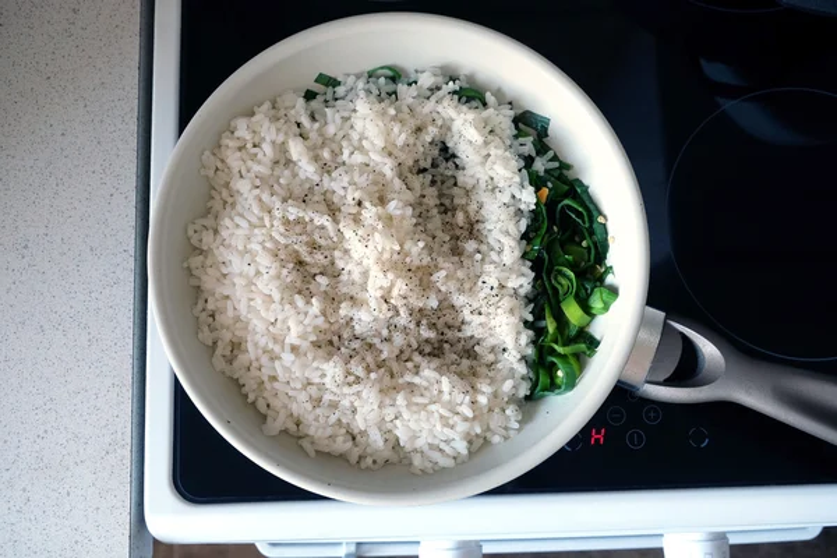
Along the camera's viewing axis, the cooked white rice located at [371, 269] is 63.9 centimetres out.
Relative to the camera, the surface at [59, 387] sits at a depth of 67.6 centimetres.
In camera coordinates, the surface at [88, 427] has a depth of 67.5 centimetres.
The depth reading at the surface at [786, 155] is 71.0 centimetres.
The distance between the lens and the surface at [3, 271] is 67.7 centimetres.
